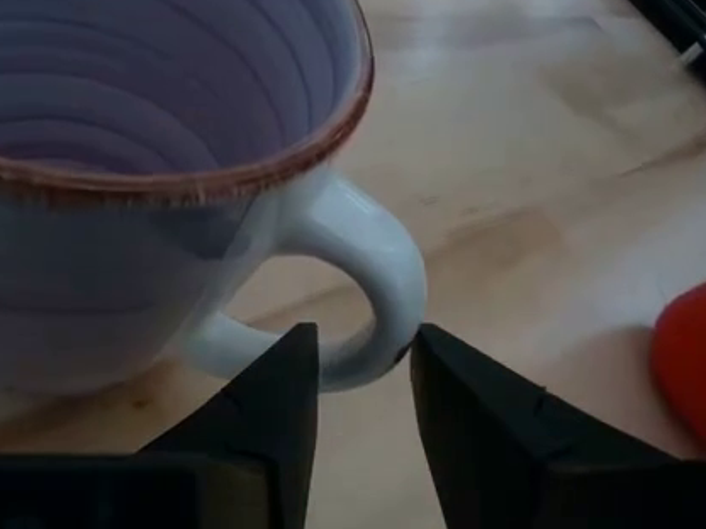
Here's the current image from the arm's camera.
- Can you tell how far pixel (645, 100) is from the camera, in cm?
= 42.8
- Which one is closer to the lens, pixel (204, 0) or pixel (212, 234), in this image?
= pixel (212, 234)
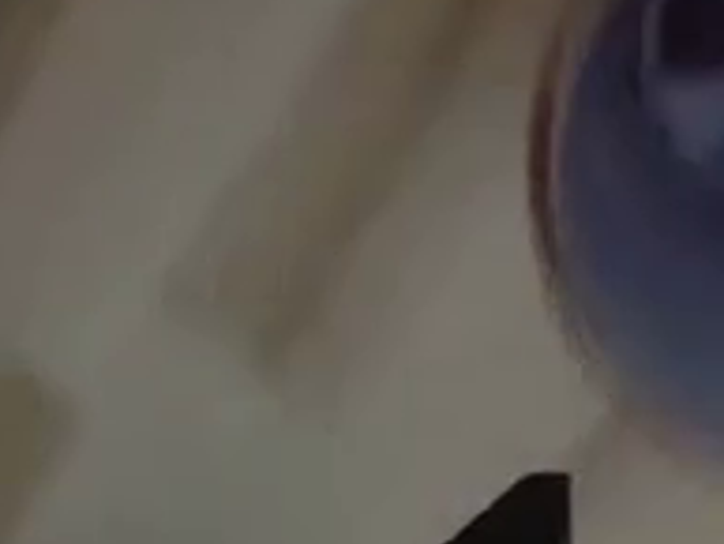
- Can you tell how far pixel (669, 444) is from the camera, in cm?
= 26.4
